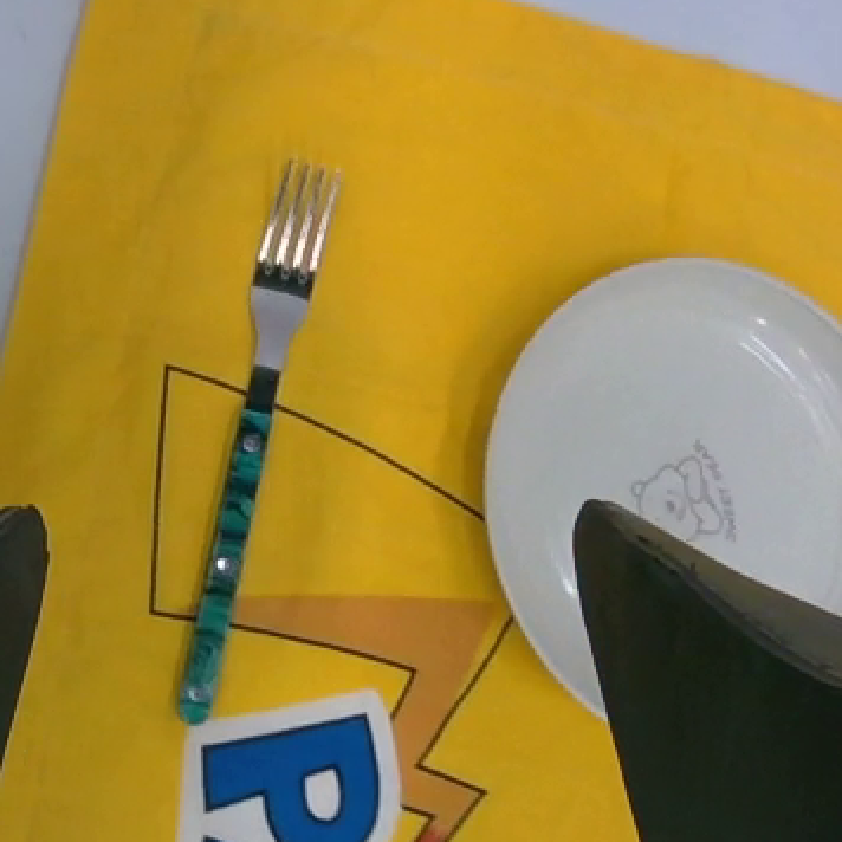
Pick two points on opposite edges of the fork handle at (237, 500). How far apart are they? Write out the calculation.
True span ≈ 13.4 cm
Endpoints: (191, 723), (265, 366)
Apparent span = √((265 − 191)² + (723 − 366)²) = 365 px
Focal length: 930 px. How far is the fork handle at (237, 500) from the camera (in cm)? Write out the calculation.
Distance = focal length × true span / apparent span = 930 × 13.4 / 365 = 34.1 cm
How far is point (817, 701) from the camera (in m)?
0.08
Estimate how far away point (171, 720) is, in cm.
33.3
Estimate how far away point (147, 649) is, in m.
0.33
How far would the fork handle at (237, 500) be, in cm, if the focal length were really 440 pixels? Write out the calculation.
Distance = focal length × true span / apparent span = 440 × 13.4 / 365 = 16.2 cm
